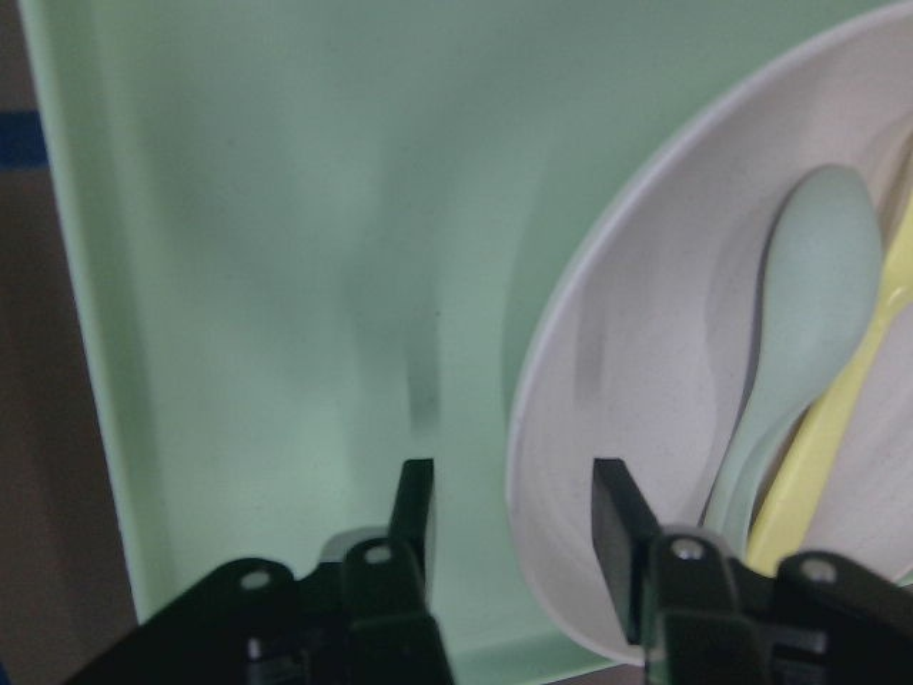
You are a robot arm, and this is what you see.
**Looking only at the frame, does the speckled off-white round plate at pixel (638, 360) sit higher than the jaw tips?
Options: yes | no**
yes

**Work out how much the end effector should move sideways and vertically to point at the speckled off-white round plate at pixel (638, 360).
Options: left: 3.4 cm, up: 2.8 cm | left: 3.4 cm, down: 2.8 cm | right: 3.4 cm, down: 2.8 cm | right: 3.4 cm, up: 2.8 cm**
right: 3.4 cm, up: 2.8 cm

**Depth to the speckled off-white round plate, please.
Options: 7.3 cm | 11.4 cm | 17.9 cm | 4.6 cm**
17.9 cm

